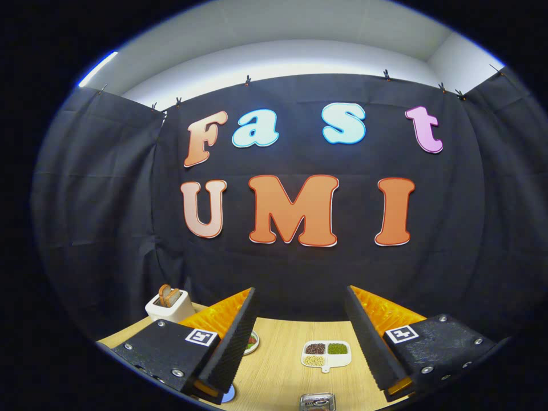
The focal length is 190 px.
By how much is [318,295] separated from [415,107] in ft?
3.415

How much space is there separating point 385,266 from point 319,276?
0.273 meters

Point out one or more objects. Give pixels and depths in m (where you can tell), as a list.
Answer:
- round plate (252, 343)
- small white divided dish (325, 355)
- white toaster (170, 306): 0.475 m

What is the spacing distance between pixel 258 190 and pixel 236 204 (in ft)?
0.415

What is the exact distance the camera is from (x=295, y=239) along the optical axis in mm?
713

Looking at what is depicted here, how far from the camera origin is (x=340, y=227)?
656 mm

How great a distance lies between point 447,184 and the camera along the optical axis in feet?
1.660

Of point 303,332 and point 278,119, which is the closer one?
point 303,332

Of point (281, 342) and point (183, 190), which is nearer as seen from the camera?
point (281, 342)

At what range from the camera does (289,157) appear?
2.317 ft

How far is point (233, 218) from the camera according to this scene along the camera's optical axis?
80.0 centimetres

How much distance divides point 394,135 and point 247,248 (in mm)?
812

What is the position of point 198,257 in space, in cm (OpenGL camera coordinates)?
(-40.8, -30.3, -90.0)

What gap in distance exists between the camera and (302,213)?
69.6cm

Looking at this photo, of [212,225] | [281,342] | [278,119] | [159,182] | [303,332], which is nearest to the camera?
[281,342]

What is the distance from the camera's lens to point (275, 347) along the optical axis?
45.6 centimetres

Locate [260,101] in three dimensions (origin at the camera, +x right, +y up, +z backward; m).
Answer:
(-0.084, 0.552, -0.741)

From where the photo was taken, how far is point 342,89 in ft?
2.043
